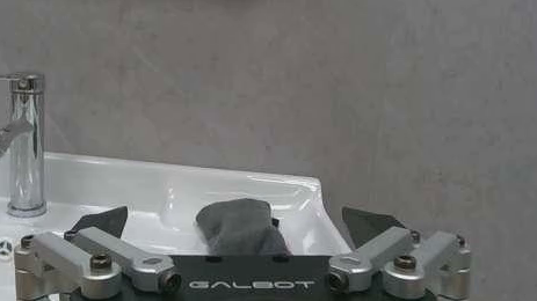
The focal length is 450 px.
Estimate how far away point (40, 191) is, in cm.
59.1
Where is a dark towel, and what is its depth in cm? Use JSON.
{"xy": [240, 229], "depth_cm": 50.2}
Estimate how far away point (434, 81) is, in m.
0.643
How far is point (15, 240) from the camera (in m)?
0.546
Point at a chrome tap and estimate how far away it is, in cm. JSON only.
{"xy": [24, 142], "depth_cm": 56.6}
